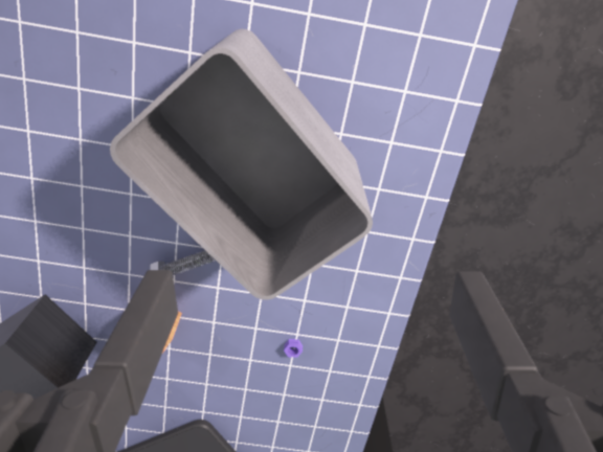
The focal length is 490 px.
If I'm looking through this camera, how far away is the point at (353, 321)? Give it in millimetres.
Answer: 380
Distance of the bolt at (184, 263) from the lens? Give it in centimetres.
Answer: 34.3
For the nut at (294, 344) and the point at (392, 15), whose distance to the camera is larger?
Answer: nut at (294, 344)
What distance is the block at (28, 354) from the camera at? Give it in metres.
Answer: 0.331
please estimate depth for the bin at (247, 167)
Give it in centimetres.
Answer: 31.9
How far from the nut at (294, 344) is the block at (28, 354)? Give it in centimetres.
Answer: 18.8
